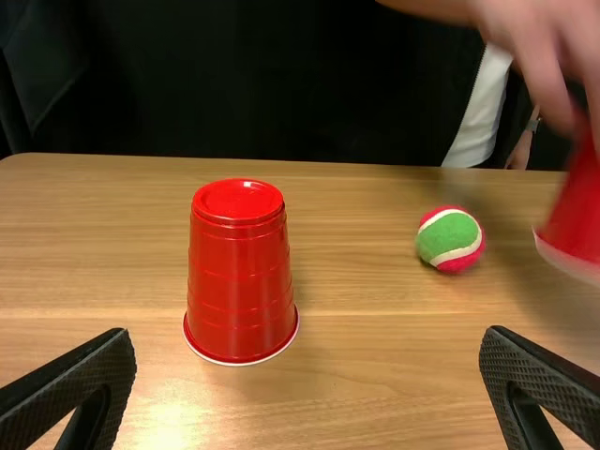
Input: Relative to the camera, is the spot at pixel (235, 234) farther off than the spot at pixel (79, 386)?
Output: yep
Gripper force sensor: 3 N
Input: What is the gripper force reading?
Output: The gripper force sensor reads 3 N.
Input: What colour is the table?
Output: Light wood brown
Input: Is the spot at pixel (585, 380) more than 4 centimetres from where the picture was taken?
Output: yep
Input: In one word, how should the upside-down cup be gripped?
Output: Gently
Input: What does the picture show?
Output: A gripper faces a wooden table with an upside-down cup and a small ball on it, while a person's hand holds another cup at the right.
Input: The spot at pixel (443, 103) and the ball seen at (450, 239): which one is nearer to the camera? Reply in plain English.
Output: Pretty sure it's the ball seen at (450, 239).
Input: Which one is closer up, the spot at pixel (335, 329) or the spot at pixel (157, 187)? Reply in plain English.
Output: That would be the spot at pixel (335, 329).
